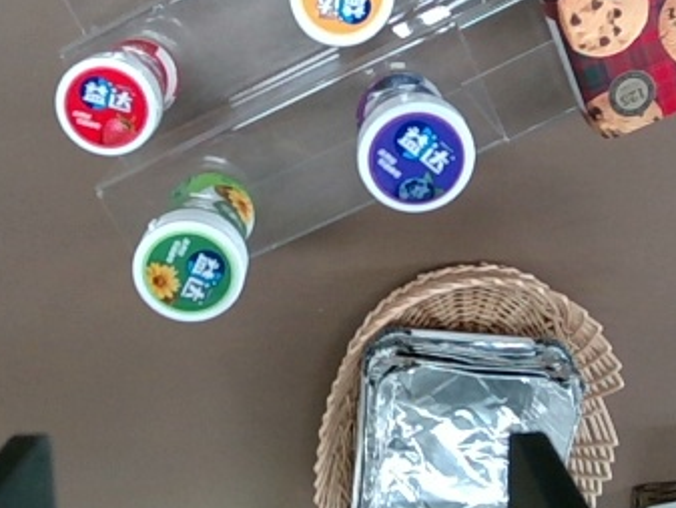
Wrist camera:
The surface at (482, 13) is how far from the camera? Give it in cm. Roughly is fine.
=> 43 centimetres
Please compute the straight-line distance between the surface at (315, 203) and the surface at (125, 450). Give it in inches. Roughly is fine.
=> 11 inches
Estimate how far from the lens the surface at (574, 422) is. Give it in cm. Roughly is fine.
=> 59 centimetres
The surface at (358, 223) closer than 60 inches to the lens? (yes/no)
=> Yes
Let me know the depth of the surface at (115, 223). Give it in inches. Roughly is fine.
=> 24 inches
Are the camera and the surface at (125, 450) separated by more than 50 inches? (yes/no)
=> No
